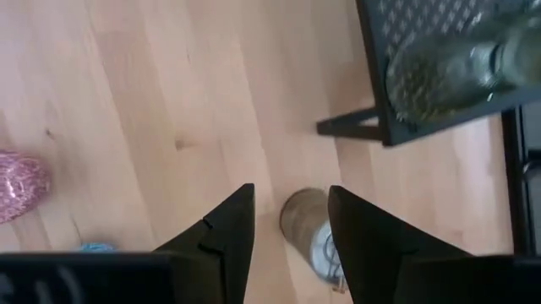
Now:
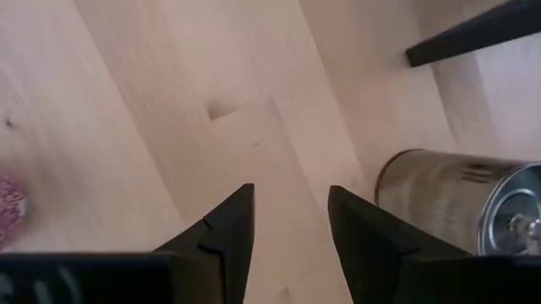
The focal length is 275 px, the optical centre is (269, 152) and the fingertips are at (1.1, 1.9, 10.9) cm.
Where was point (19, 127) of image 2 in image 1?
[54, 136]
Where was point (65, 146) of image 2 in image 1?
[80, 152]
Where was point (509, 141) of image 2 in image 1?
[382, 198]
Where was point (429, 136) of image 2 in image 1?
[325, 182]
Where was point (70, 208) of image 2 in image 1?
[75, 190]
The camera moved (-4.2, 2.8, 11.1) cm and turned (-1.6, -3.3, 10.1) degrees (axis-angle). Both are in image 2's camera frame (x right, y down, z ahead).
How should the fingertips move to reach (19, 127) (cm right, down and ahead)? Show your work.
In image 1: (54, 136)
Lens distortion: small
With the camera's turn undone = (54, 136) rotated by (1.6, 3.3, -10.1) degrees = (78, 164)
Shift in x = 78 - 19 = 59 px
Pixels from centre = 78 - 269 = -191 px
Depth = (focal length · move right - pixels from centre · move ahead) / shift = (275 · (-4.2) - (-191) · 11.1) / 59 = (-1155 - (-2120.1)) / 59 = 965.1 / 59 = 16.4 cm
Right of the camera ≈ -15.2 cm
Down from the camera ≈ -1.5 cm
From the fingertips = (right, down, depth) - fingertips = (-15.2, -1.5, 16.4) - (1.1, 1.9, 10.9) = (-16.3, -3.4, 5.5) cm
Between the fingers? no
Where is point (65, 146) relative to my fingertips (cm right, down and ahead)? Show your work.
In image 1: (80, 152)
Lens distortion: small
With the camera's turn undone = (80, 152) rotated by (1.6, 3.3, -10.1) degrees = (105, 175)
Shift in x = 105 - 65 = 40 px
Pixels from centre = 105 - 269 = -164 px
Depth = (focal length · move right - pixels from centre · move ahead) / shift = (275 · (-4.2) - (-164) · 11.1) / 40 = (-1155 - (-1820.4)) / 40 = 665.4 / 40 = 16.6 cm
Right of the camera ≈ -12.5 cm
Down from the camera ≈ -0.4 cm
From the fingertips = (right, down, depth) - fingertips = (-12.5, -0.4, 16.6) - (1.1, 1.9, 10.9) = (-13.6, -2.3, 5.7) cm
Between the fingers? no
